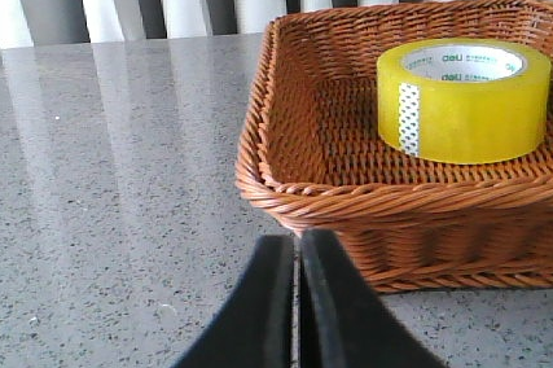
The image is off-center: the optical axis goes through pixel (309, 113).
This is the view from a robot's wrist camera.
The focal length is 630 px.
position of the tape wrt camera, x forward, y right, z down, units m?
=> 0.383, 0.090, -0.008
